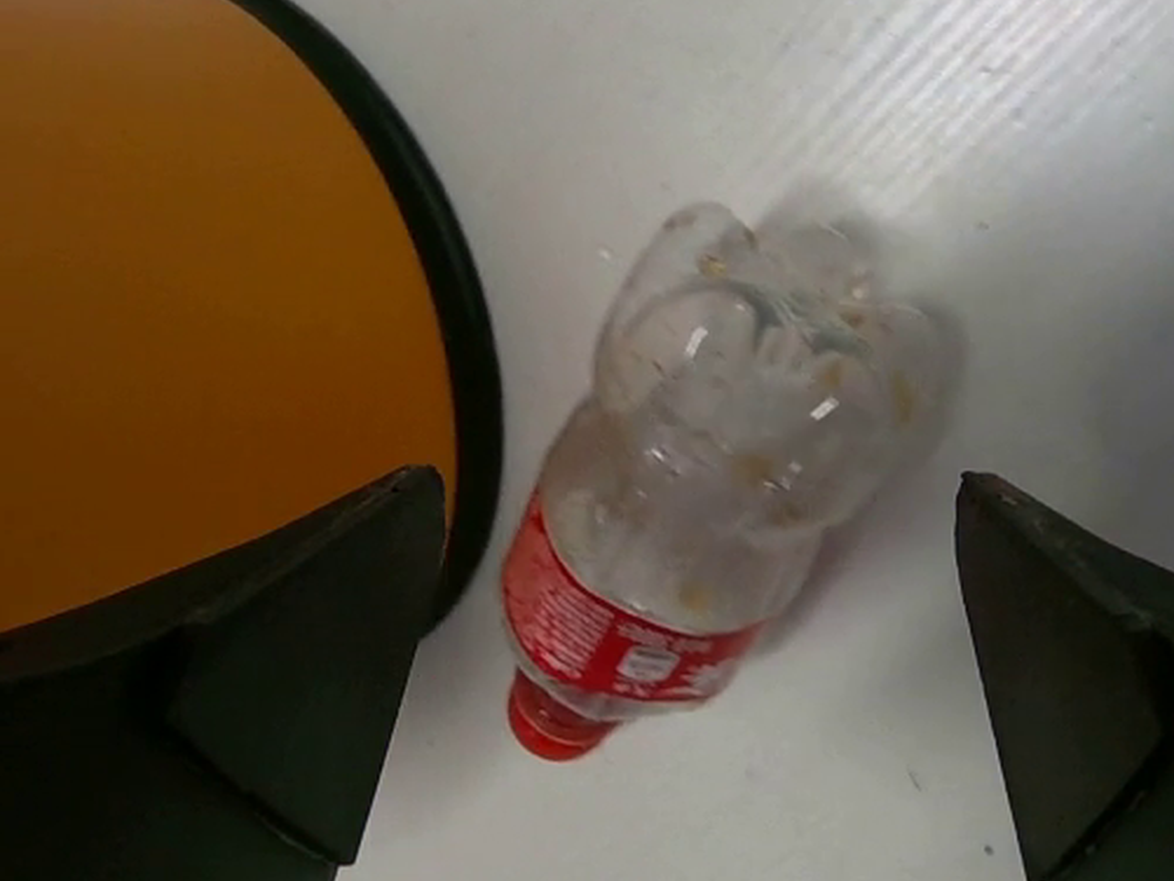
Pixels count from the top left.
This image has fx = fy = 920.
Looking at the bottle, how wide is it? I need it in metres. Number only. 0.057
